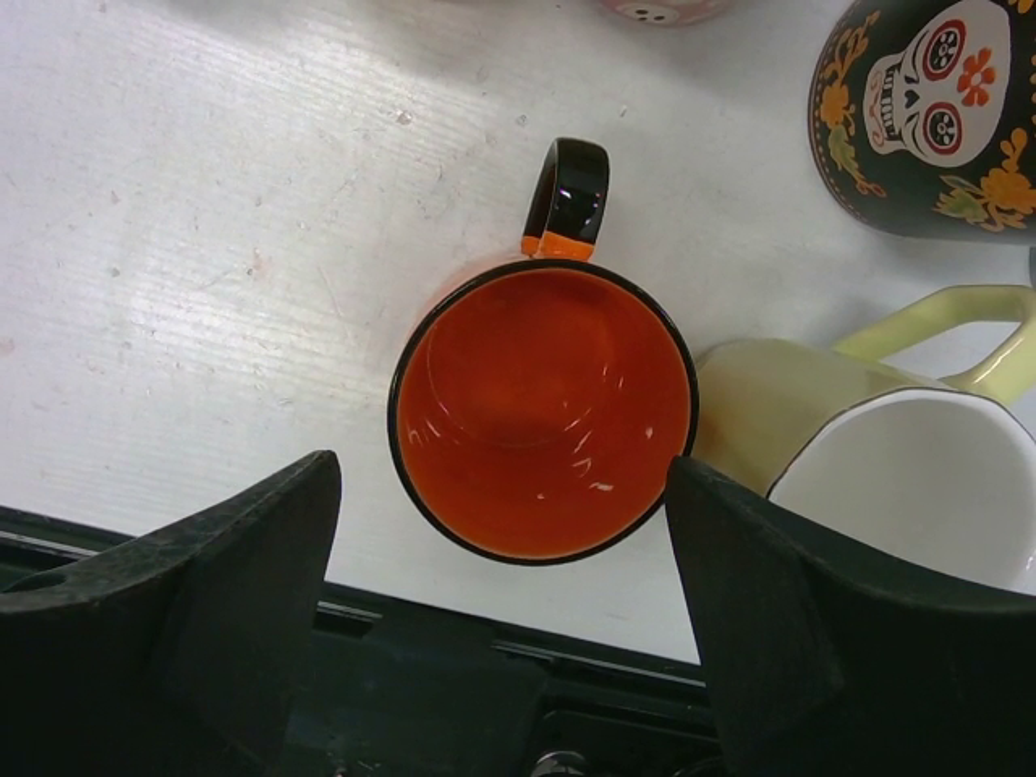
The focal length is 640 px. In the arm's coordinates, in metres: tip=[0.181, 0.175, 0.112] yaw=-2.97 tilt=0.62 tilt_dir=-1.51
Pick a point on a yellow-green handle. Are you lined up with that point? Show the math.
Yellow-green handle: at (1006, 373)
Spot straight below the gripper: (484, 364)
Error right in the image ≈ 0.136 m
Error up in the image ≈ 0.018 m
Image right, in the arm's axes = (cos(yaw), sin(yaw)) = (cos(-2.97), sin(-2.97)) = (-0.985, -0.171)
Image up, in the arm's axes = (-sin(yaw), cos(yaw)) = (0.171, -0.985)
Move = error right · image right + error up · image up = 0.136 · (-0.985, -0.171) + 0.018 · (0.171, -0.985) = (-0.131, -0.041) m
Target = tip + move = (0.181, 0.175) + (-0.131, -0.041) = (0.050, 0.134) m
Length of the move = √((-0.131)² + (-0.041)²) = 0.137 m
Lined up (within 0.02 m)? 0.137 ≥ 0.02, so no
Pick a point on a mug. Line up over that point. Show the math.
Mug: at (915, 465)
Spot straight below the gripper: (484, 364)
Error right in the image ≈ 0.130 m
Error up in the image ≈ -0.016 m
Image right, in the arm's axes = (cos(yaw), sin(yaw)) = (cos(-2.97), sin(-2.97)) = (-0.985, -0.171)
Image up, in the arm's axes = (-sin(yaw), cos(yaw)) = (0.171, -0.985)
Move = error right · image right + error up · image up = 0.130 · (-0.985, -0.171) + (-0.016) · (0.171, -0.985) = (-0.131, -0.006) m
Target = tip + move = (0.181, 0.175) + (-0.131, -0.006) = (0.050, 0.169) m
Length of the move = √((-0.131)² + (-0.006)²) = 0.131 m
Lined up to begin with (within 0.02 m)? 0.131 ≥ 0.02, so no
